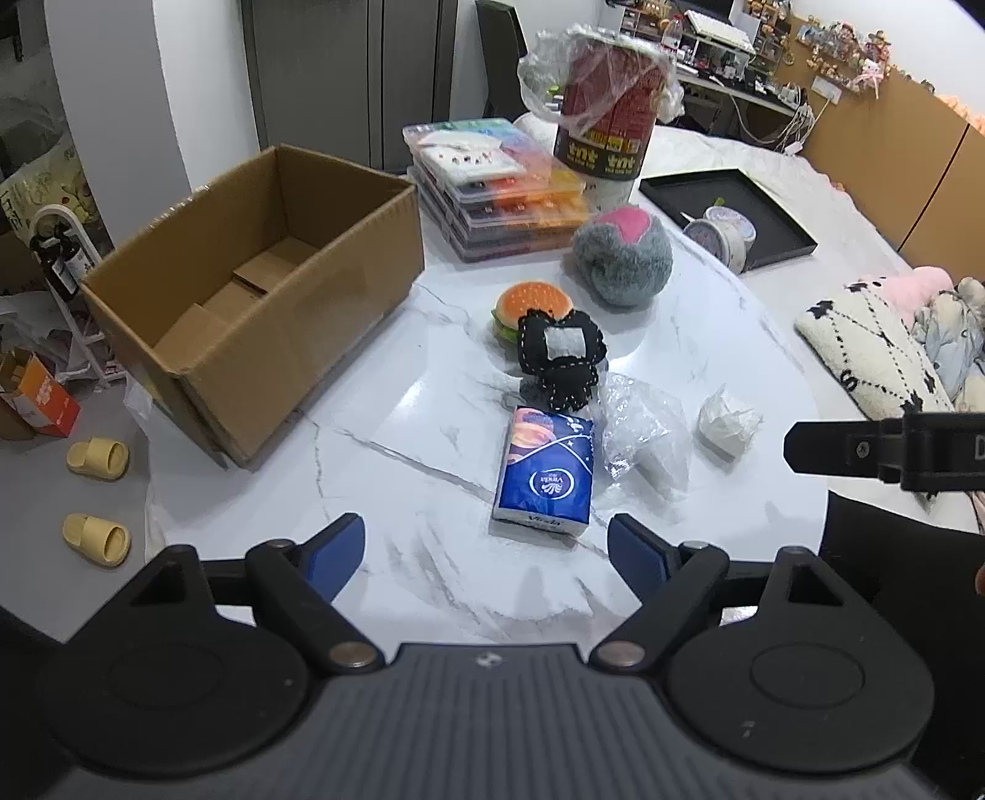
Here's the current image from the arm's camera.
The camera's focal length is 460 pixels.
- If the crumpled white wad were knocked directly away from the blue tissue pack, would it slide toward the left or right edge of the picture?
= right
- After a left-right flip of the image, is the soft toy burger to the left or right of the crumpled white wad?
= right
- A person stands in front of the camera, facing it. Which of their hands, right or left, is nearer to the patterned cushion at (875, 351)?
= left
